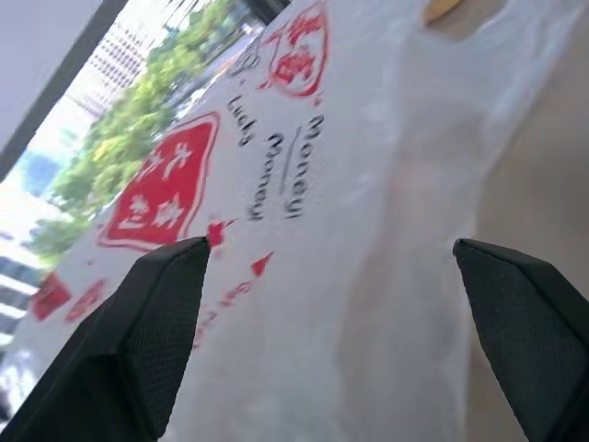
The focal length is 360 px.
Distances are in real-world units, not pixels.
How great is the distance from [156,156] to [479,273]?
0.722 feet

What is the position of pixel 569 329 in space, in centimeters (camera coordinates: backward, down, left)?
(-6.2, 1.8, -4.7)

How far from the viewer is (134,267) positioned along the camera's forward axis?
7.3cm

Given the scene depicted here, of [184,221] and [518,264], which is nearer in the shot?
[518,264]

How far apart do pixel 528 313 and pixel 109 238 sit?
0.235 m

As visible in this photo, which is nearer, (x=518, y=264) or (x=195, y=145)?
(x=518, y=264)

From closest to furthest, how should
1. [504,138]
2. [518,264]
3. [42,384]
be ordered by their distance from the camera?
1. [42,384]
2. [518,264]
3. [504,138]

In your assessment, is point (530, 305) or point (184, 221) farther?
point (184, 221)

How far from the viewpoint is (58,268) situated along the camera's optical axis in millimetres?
262

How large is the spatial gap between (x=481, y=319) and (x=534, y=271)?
23mm

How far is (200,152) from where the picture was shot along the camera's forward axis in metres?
0.225

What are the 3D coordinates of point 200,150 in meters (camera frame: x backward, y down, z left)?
(-0.226, -0.045, 0.058)

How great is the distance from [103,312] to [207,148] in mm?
172

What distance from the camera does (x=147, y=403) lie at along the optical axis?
0.065 m

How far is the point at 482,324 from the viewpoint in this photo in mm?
91

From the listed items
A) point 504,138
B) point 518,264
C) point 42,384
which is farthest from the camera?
point 504,138

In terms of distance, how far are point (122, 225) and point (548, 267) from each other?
0.754ft

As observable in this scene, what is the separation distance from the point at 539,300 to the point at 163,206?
0.199m

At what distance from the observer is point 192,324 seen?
87 millimetres

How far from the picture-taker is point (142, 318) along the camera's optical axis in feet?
0.208

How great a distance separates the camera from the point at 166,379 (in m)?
0.071

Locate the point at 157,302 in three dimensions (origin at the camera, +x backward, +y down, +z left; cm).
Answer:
(-6.9, 1.5, 2.6)

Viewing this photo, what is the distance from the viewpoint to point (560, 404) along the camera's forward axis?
0.063 metres
